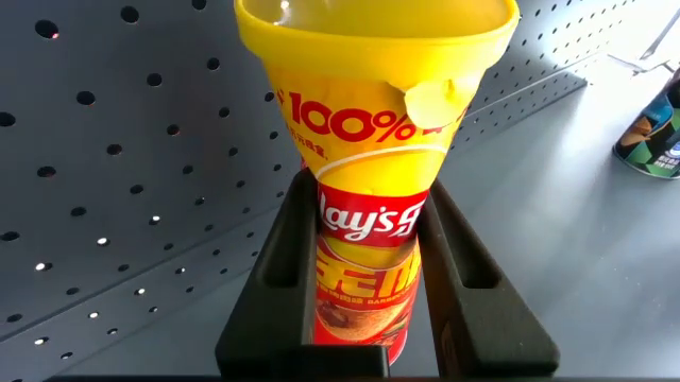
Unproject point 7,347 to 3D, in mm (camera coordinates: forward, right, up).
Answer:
(189, -185, -82)

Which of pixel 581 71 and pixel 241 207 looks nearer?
pixel 241 207

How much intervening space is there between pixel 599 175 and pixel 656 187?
4.9cm

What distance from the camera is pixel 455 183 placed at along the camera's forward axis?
1.071ft

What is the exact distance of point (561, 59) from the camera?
38.3 cm

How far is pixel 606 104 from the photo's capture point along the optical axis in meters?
0.433

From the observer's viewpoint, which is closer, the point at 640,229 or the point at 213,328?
the point at 213,328

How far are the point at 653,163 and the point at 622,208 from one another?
0.078 metres

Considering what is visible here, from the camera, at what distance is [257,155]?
22.6 cm

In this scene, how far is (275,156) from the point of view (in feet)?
0.767

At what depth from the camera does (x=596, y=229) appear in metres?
0.291

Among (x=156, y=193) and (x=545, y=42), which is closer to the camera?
(x=156, y=193)

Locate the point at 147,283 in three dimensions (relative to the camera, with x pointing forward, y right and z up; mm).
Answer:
(223, -128, -56)

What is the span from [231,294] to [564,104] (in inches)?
17.62

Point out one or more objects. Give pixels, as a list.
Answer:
- can (366, 239)

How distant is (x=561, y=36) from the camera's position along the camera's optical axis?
0.352 m

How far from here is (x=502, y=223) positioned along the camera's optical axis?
0.293 m

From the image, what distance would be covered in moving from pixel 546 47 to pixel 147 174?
0.381 m
